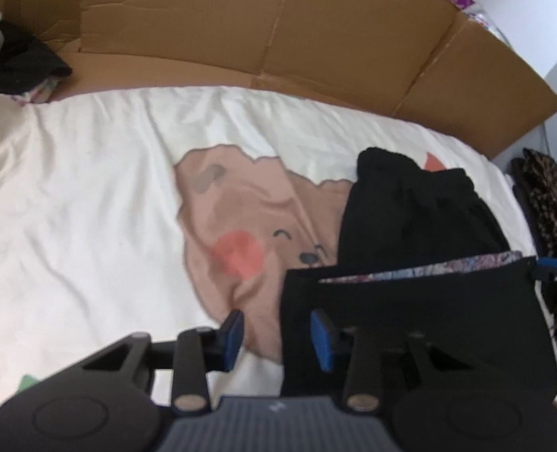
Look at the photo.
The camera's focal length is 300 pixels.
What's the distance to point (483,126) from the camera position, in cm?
38.6 centimetres.
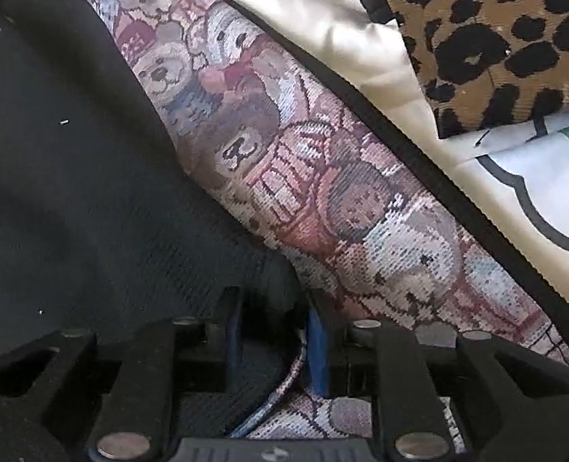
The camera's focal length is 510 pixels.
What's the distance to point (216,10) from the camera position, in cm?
21.8 centimetres.
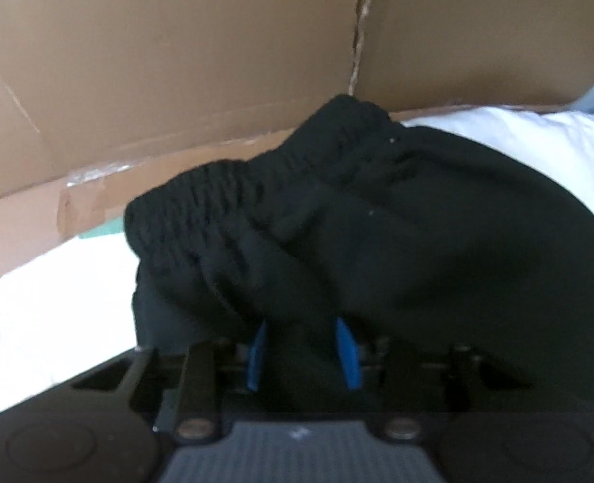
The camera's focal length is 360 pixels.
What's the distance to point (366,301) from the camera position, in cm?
14.5 centimetres.
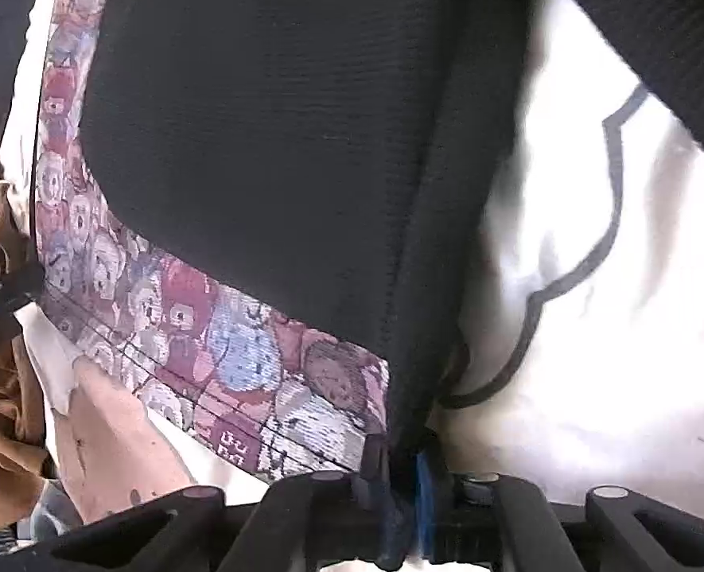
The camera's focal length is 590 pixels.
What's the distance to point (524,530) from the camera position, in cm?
7.7 centimetres.
